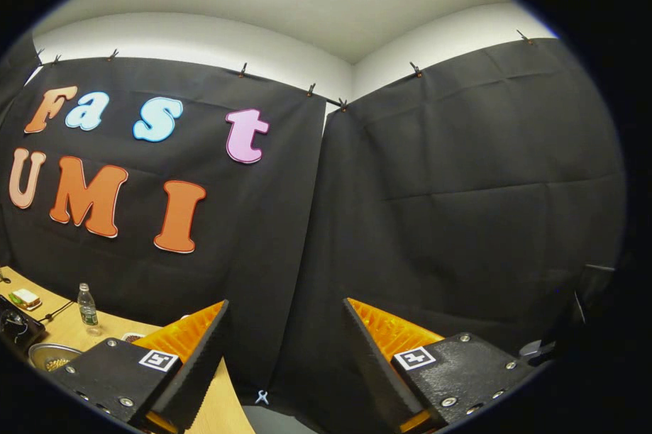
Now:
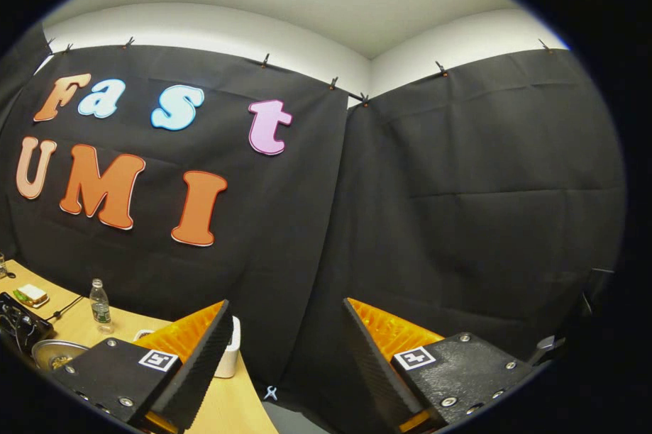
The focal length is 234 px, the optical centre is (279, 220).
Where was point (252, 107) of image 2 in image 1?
[229, 117]
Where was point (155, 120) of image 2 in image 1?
[137, 132]
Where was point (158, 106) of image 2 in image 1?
[140, 118]
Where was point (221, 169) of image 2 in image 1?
[200, 179]
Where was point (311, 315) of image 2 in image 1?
[295, 320]
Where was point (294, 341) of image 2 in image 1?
[280, 346]
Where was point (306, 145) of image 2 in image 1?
[283, 152]
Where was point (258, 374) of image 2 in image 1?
[243, 378]
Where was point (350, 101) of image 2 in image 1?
[328, 107]
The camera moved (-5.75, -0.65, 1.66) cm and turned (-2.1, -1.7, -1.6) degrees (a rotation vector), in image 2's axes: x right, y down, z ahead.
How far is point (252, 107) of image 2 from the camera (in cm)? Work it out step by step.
In image 1: (229, 117)
Lens distortion: too large to triangulate
Depth ~ 83.3 cm
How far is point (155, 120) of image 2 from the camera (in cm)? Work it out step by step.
In image 1: (137, 132)
Lens distortion: too large to triangulate
Depth ~ 72.2 cm
